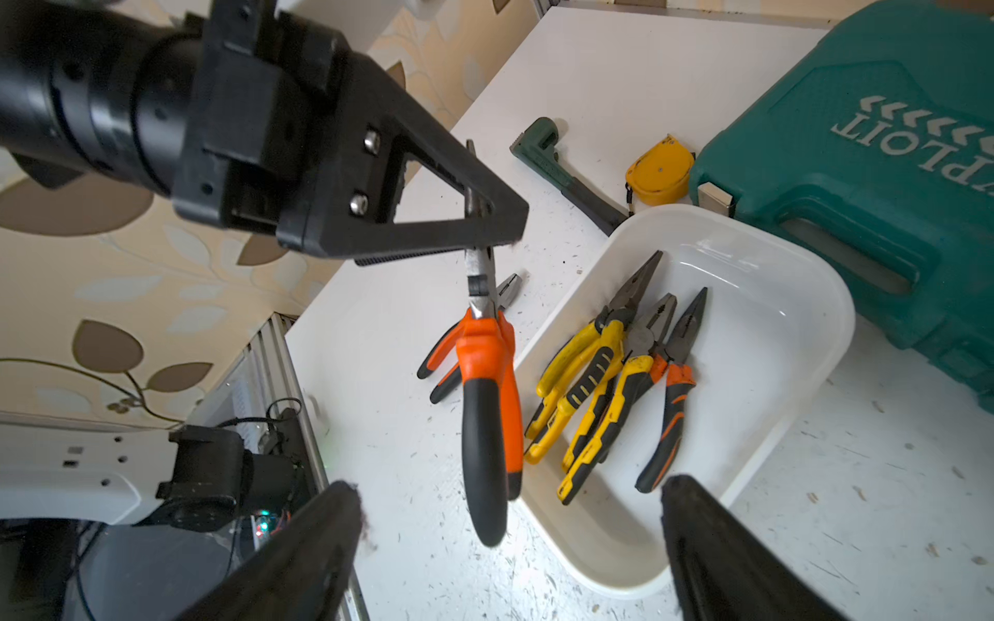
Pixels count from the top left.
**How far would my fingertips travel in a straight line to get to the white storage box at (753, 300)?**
Approx. 27.6 centimetres.

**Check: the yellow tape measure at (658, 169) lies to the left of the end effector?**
No.

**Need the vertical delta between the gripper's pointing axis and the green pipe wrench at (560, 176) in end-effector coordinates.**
Up 3.0 centimetres.

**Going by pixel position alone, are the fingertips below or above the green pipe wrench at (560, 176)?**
Below.

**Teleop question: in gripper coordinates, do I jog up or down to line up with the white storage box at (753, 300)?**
Down.

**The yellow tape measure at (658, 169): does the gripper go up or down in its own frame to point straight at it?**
Up.

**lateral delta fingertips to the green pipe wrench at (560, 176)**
Right 6.4 centimetres.

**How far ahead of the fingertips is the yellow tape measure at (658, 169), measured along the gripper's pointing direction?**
Approx. 30.1 centimetres.

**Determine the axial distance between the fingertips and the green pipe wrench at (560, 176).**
Approx. 36.8 centimetres.

